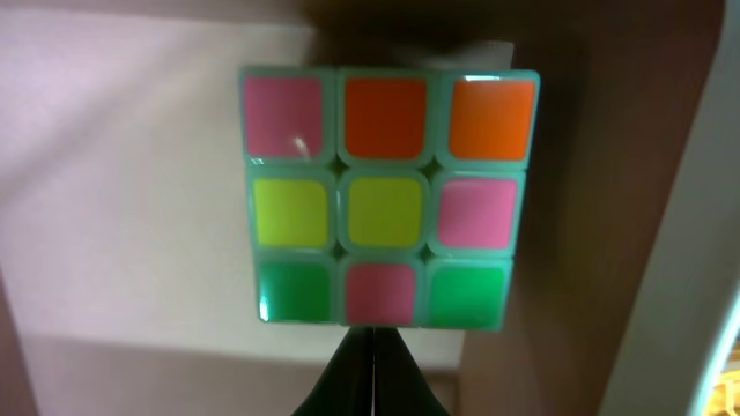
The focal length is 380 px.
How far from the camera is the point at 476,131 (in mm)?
72

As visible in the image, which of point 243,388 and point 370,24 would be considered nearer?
point 370,24

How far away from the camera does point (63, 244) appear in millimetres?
145

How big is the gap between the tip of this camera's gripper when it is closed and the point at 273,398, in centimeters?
9.6

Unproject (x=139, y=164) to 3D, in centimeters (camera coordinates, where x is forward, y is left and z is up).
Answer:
(13.4, 8.2, 1.5)

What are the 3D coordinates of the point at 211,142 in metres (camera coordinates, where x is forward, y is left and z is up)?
(0.131, 0.054, 0.022)

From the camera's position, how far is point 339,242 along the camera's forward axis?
3.16 inches

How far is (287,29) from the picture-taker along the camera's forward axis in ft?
0.391

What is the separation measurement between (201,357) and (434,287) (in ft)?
0.407

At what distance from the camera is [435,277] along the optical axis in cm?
8.2

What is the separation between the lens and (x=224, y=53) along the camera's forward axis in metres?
0.122

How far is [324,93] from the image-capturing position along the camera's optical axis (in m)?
0.071

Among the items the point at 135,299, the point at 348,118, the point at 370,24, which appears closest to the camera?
the point at 348,118

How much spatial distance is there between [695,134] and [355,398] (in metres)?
0.062

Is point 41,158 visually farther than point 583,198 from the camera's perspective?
Yes

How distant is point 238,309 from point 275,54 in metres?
0.098

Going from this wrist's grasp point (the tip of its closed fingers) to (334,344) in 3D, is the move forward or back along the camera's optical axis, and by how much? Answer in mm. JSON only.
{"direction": "forward", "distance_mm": 61}

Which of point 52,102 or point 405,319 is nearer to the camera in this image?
point 405,319

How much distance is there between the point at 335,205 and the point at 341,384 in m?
0.034

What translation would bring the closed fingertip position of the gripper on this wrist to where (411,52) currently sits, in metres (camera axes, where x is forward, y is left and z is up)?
(0.026, -0.014, 0.084)

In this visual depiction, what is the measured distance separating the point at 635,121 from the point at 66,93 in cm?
16.3

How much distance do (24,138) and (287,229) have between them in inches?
4.76

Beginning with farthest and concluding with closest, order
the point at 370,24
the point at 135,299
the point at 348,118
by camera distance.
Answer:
the point at 135,299, the point at 370,24, the point at 348,118

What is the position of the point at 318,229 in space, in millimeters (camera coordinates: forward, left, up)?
(79, 10, -5)

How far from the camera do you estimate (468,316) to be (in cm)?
8.5

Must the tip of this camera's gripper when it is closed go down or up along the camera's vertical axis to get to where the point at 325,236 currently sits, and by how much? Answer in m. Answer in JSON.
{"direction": "up", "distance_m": 0.029}

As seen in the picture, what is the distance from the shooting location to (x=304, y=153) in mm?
74
